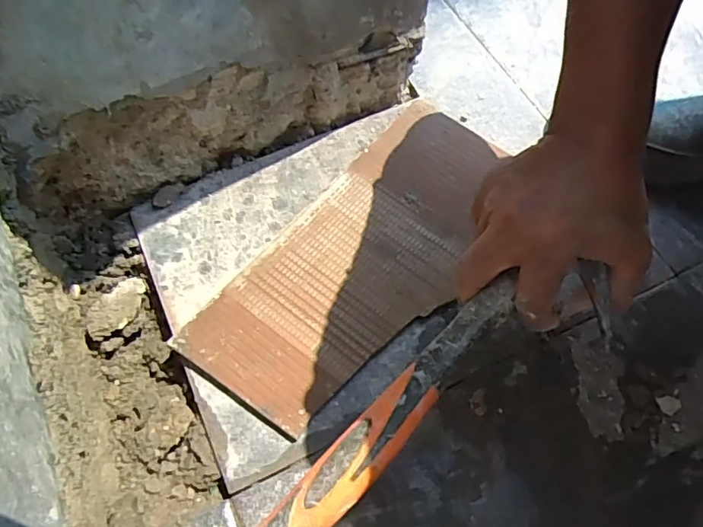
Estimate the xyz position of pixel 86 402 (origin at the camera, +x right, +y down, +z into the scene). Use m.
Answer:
(-0.199, 0.104, 0.413)

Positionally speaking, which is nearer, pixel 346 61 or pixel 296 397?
pixel 296 397

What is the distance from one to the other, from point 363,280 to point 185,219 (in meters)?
0.165

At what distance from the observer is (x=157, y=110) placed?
0.426 metres

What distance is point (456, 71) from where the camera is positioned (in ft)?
1.902

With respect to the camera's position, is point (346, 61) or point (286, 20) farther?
point (346, 61)

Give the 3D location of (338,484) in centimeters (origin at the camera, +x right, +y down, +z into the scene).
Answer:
(-0.7, 12.3, 30.6)

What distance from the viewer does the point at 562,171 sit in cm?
31.9

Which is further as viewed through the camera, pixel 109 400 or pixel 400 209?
pixel 400 209

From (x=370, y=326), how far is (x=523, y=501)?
0.162 m

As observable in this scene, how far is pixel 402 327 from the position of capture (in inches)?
16.87

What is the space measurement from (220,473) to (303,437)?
0.063m

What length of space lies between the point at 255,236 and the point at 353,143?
0.445 feet

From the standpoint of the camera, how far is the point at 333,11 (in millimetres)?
429

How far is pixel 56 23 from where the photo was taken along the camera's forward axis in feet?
1.071

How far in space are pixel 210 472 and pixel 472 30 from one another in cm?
51.9

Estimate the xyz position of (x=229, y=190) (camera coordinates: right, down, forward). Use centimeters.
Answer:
(-10.9, -6.5, 49.1)

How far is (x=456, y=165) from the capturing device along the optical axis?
506 mm

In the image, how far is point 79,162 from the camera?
16.60 inches

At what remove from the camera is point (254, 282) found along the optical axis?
439 millimetres

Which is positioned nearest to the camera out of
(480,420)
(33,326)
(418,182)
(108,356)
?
(33,326)

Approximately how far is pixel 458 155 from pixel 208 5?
0.253 meters

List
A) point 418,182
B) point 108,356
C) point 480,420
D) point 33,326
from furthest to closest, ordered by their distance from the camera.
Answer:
point 418,182
point 108,356
point 480,420
point 33,326
